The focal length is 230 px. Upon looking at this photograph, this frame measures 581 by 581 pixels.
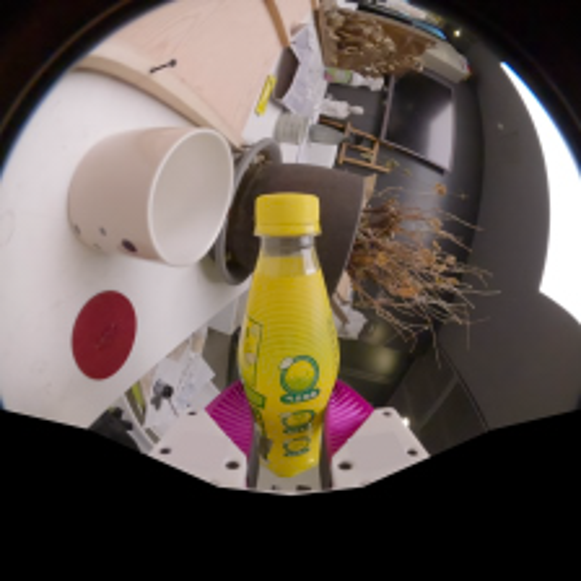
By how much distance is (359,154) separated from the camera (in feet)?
6.801

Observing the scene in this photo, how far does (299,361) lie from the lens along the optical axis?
3.78 inches

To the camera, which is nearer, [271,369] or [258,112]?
[271,369]

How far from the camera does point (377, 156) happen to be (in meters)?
2.036

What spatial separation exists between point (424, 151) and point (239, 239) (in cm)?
260.4

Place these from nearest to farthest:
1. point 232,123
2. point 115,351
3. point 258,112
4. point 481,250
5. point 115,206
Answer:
point 115,206 < point 115,351 < point 232,123 < point 258,112 < point 481,250

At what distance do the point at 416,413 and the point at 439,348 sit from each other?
912mm

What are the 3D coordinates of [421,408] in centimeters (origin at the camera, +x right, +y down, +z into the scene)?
(167.8, 152.6, 224.9)

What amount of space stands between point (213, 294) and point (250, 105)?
1.118 feet

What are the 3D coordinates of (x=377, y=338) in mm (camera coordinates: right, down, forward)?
(1150, 648, 2824)

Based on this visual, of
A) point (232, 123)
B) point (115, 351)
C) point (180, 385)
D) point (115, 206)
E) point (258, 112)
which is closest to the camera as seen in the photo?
point (115, 206)

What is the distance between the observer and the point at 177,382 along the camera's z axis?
0.847 m

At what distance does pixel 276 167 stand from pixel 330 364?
31.5 centimetres

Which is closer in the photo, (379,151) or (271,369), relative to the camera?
(271,369)

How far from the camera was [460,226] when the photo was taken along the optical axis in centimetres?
212.8

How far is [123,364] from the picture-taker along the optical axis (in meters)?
0.181

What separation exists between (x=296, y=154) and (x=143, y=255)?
74.8 centimetres

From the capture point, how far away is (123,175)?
0.243 ft

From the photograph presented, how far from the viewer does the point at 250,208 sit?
0.305 metres

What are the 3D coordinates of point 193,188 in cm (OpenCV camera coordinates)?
(-7.4, -7.7, 14.8)

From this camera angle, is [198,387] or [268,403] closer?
[268,403]

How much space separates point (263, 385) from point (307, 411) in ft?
0.091

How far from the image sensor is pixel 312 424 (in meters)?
0.110
